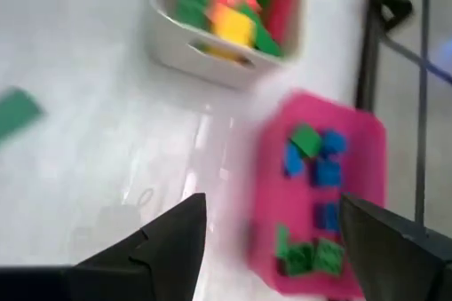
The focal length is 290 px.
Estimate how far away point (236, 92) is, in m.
0.330
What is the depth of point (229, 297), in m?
0.284
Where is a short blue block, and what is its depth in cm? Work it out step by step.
Pixel: (293, 161)
Opposite edges: (294, 146), (294, 175)
Apparent size = 175 - 146 = 29 px
Physical size ≈ 3.1 cm
Distance from the camera = focal length × physical size / apparent size = 290 × 3.1 / 29 = 31.0 cm
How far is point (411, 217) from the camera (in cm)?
157.7
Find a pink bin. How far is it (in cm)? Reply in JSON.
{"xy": [288, 198], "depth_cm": 32.8}
